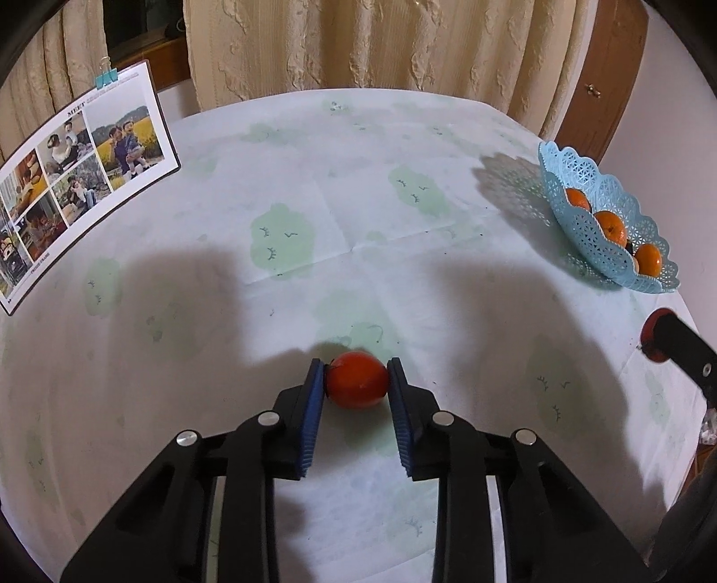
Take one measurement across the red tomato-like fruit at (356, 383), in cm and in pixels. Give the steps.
Real span ≈ 2.6 cm
Endpoints: (356, 350), (356, 409)
Span in pixels = 409 - 350 = 59 px
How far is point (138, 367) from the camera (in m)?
0.12
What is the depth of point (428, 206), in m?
0.21
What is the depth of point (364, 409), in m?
0.12
